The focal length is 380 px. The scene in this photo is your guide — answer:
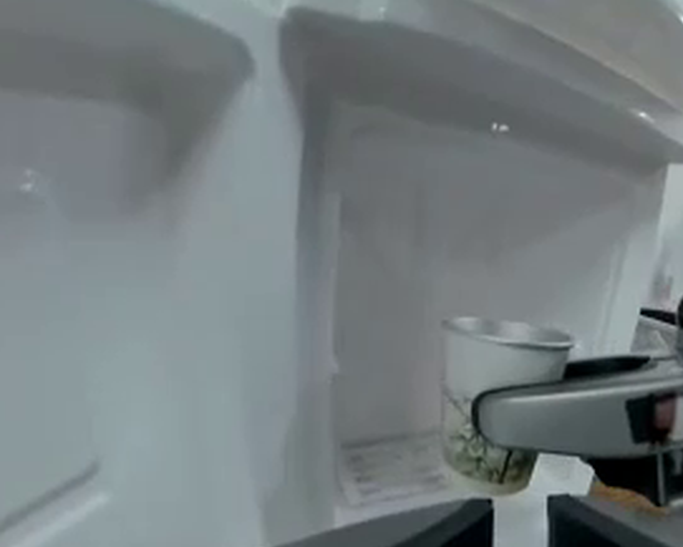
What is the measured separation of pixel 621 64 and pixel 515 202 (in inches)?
4.58

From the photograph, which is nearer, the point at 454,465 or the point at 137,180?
the point at 137,180

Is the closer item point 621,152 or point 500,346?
point 500,346

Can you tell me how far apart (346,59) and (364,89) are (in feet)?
0.069

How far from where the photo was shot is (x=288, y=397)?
0.180 metres

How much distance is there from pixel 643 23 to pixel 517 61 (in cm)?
7.9

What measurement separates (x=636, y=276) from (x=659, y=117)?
0.465ft

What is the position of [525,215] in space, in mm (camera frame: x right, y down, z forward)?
(132, -46, 255)

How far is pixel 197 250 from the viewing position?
0.150m

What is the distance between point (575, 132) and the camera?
21.9 centimetres

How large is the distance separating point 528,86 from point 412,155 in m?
0.077

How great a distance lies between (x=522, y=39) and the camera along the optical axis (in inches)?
5.99

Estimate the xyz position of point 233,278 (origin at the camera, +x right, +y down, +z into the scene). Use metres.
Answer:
(-0.043, 0.002, 0.156)

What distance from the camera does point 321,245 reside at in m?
0.190

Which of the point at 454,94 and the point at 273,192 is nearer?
the point at 273,192

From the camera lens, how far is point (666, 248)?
0.755 meters

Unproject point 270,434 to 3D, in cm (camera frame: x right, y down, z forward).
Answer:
(-3.6, 7.6, 17.6)

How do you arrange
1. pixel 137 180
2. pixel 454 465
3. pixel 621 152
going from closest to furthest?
pixel 137 180, pixel 454 465, pixel 621 152

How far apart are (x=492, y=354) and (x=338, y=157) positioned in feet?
0.407

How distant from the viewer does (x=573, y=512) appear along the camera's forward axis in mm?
72

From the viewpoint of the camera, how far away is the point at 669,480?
12.0 centimetres

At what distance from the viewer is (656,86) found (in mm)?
168

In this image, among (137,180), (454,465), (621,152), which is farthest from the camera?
(621,152)
